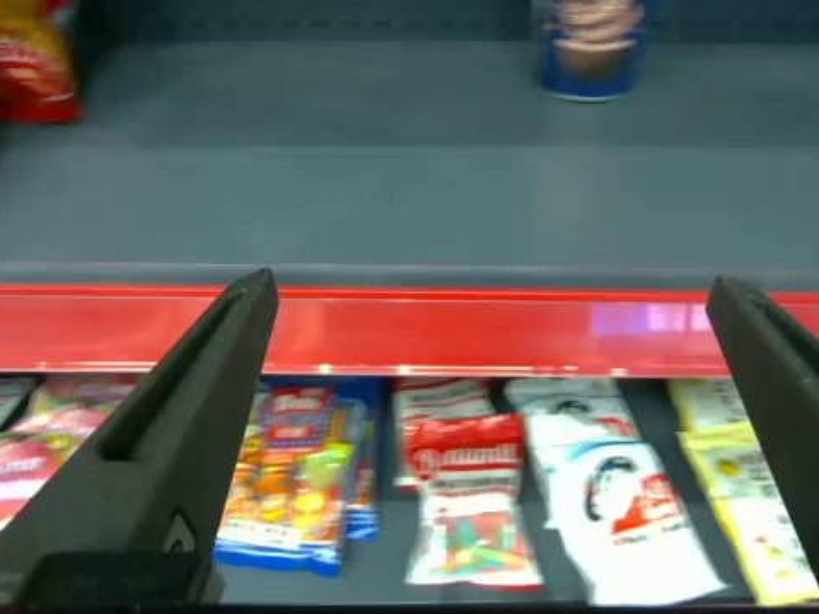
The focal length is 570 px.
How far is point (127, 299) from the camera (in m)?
0.216
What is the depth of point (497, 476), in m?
0.509
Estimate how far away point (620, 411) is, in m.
0.571
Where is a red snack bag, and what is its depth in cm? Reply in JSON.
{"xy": [24, 82], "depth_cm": 30.1}
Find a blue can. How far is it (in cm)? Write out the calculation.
Location: (589, 43)
Endpoints: (540, 50), (642, 50)
Span in pixels = 642 - 540 = 102 px
Actual span ~ 5.7 cm
Distance from the camera = focal length * actual span / span in pixels = 570 * 5.7 / 102 = 31.9 cm
